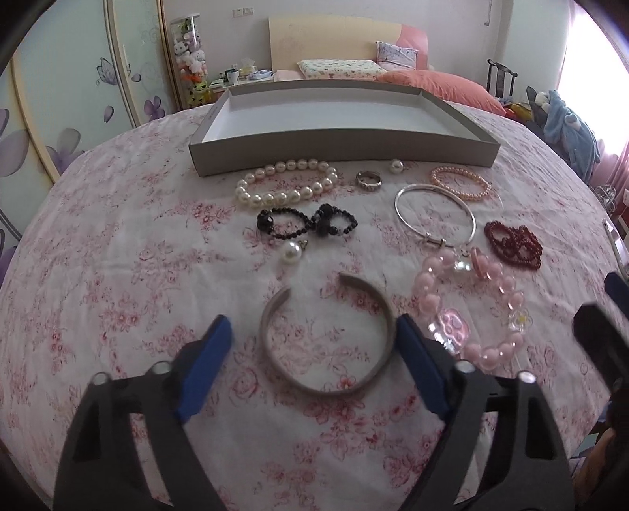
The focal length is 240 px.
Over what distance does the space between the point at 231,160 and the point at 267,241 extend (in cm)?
9.1

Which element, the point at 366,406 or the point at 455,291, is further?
the point at 455,291

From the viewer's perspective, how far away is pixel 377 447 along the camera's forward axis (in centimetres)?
8.2

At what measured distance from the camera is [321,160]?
0.672 ft

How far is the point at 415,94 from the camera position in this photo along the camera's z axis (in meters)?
0.33

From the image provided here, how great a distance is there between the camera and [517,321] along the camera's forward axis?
0.363ft

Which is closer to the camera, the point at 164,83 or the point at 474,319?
the point at 474,319

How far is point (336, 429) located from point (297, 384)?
0.03m

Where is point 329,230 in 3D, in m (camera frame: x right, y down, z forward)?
(0.009, -0.015, 0.152)

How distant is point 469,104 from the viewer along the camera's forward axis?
92.0 cm

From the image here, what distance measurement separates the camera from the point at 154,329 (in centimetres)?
11.5

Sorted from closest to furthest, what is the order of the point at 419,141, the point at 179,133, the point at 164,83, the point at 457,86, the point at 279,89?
the point at 419,141 → the point at 179,133 → the point at 279,89 → the point at 457,86 → the point at 164,83

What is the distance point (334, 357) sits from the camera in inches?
4.34

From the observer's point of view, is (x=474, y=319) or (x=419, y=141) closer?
(x=474, y=319)

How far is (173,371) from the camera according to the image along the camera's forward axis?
0.07m

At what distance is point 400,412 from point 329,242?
0.11 meters

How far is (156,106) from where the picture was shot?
123.8 centimetres

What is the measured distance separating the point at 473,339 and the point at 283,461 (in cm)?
11.9

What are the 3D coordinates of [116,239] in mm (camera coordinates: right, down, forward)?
(-170, -14, 156)

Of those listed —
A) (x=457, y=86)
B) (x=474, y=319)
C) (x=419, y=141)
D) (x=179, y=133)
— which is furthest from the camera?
(x=457, y=86)

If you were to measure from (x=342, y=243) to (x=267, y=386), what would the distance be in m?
0.10

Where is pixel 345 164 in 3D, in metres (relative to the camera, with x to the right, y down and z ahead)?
(0.028, -0.081, 0.206)

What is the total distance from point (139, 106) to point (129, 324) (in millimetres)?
1659
